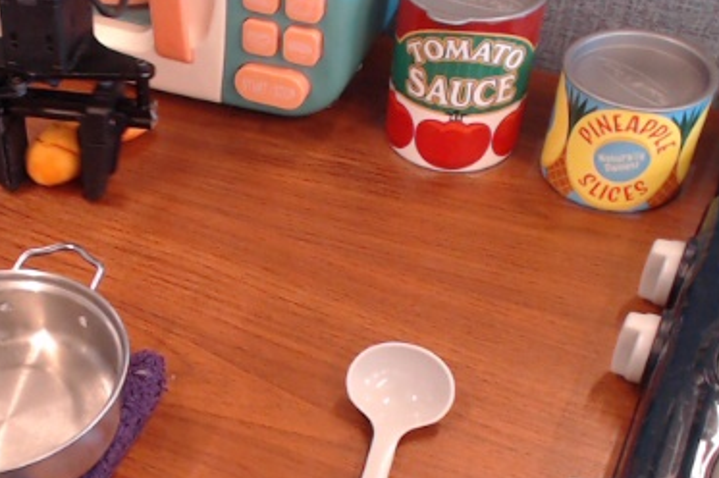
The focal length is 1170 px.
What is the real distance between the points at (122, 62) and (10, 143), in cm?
7.4
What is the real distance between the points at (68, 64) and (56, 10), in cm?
2.8
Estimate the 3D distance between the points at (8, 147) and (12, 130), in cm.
0.9
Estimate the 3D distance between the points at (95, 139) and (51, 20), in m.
0.057
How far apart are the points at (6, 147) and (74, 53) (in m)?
0.060
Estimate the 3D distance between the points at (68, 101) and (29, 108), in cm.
2.0
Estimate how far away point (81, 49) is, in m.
0.533
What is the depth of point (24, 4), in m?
0.499
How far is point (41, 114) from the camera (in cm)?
54.2
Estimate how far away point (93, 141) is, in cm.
53.4
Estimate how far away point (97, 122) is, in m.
0.526
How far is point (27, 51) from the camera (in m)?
0.513
